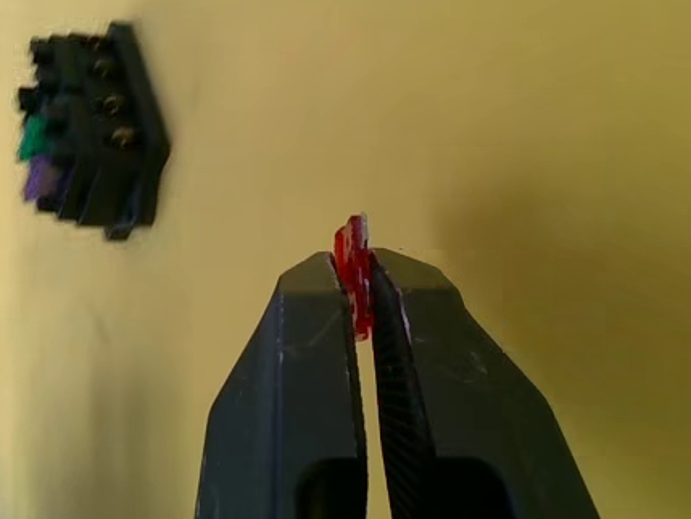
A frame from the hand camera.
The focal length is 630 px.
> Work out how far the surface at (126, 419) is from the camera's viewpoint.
231 millimeters from the camera.
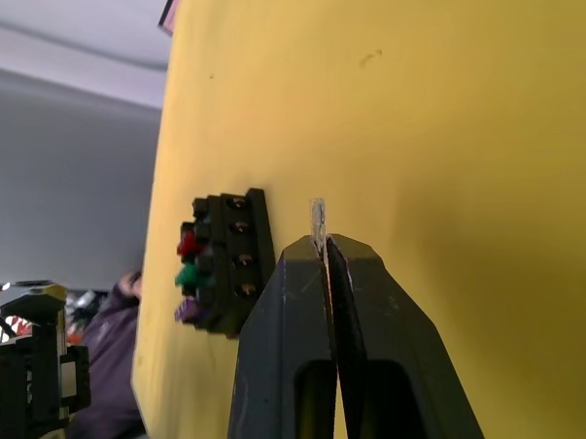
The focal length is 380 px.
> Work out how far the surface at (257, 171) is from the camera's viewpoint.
220 millimeters from the camera.
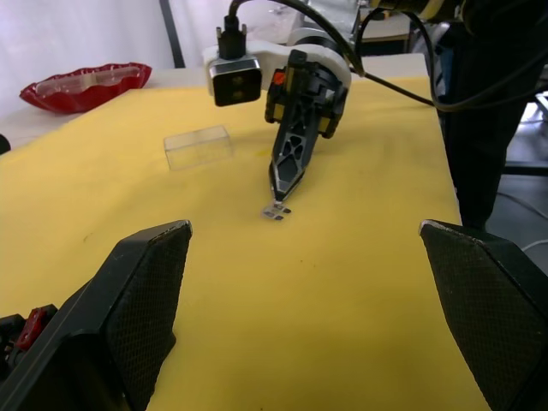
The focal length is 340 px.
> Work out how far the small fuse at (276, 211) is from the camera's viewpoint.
249 millimeters from the camera.
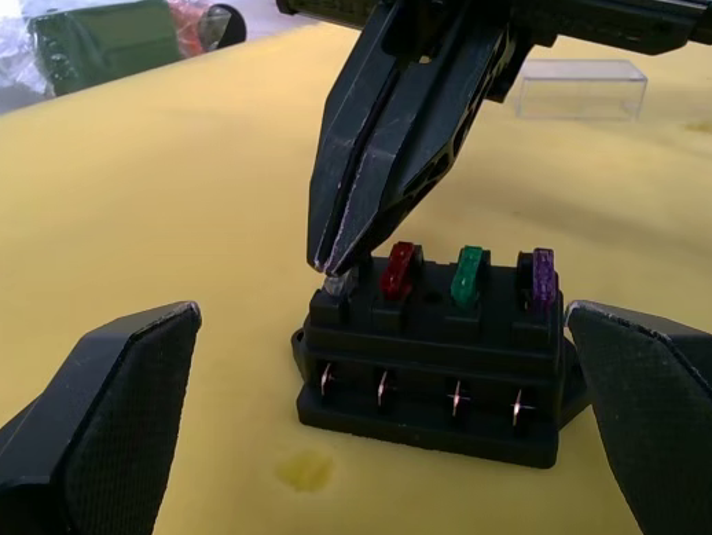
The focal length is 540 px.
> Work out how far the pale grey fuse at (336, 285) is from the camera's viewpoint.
143 millimeters from the camera.
